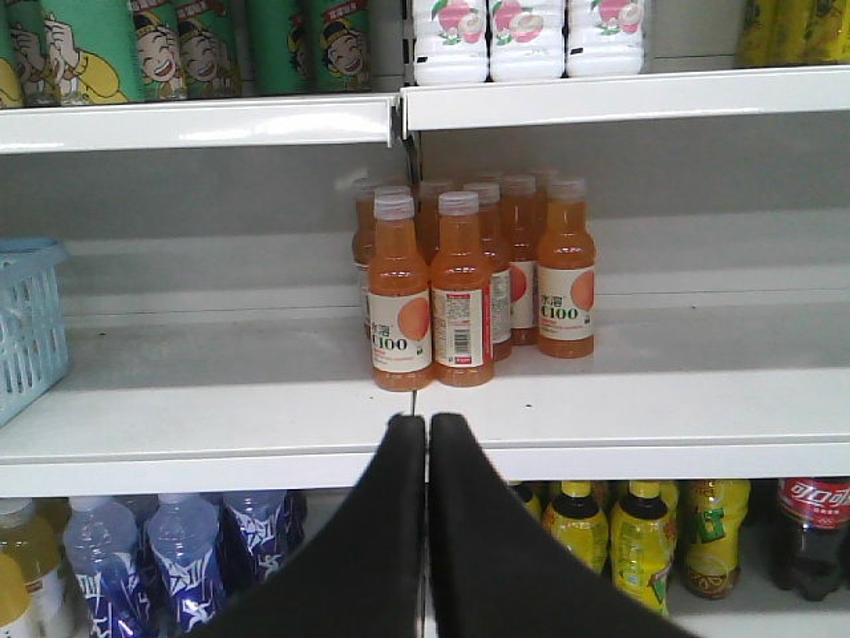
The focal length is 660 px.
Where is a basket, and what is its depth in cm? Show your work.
Location: (33, 346)
Endpoints: (34, 238), (34, 400)
Size in pixels = 400 − 238 = 162 px
True size ≈ 17.7 cm
Distance from the camera = focal length × true size ÷ size in pixels = 660 × 17.7 ÷ 162 = 72.1 cm
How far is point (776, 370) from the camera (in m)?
0.680
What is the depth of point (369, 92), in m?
0.752
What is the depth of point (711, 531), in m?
0.747
